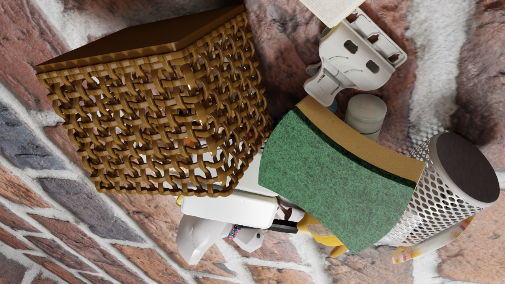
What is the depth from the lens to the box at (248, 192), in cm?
77.5
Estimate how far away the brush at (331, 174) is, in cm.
63.6
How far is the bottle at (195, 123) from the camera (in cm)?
75.4
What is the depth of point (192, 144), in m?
0.773
